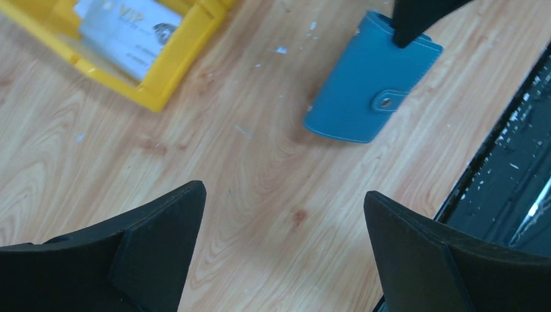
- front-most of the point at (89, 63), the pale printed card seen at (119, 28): point at (89, 63)
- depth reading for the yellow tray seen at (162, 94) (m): 0.274
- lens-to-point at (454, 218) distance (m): 0.288
